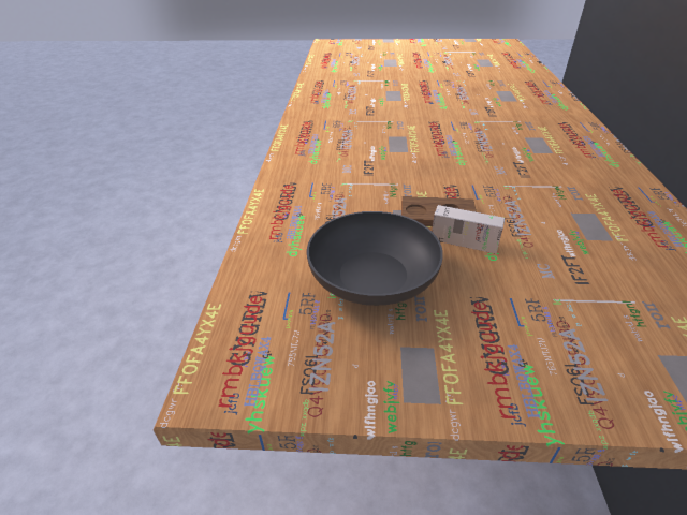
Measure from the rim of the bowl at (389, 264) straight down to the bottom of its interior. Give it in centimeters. ~3.6 cm
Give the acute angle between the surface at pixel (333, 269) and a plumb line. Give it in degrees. ~65°
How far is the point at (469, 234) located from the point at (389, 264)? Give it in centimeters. ~10.6 cm
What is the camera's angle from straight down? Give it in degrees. ~51°
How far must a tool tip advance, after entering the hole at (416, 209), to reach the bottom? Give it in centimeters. ~0.4 cm
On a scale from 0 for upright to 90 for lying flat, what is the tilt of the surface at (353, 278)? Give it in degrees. ~90°
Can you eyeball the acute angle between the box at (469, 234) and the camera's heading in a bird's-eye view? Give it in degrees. ~68°
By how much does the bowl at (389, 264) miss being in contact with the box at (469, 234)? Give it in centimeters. ~2.8 cm
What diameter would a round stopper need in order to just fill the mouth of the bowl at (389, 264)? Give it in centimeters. ~14.3 cm
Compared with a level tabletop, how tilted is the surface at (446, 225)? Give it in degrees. ~90°
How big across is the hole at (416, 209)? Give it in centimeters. ~2.8 cm
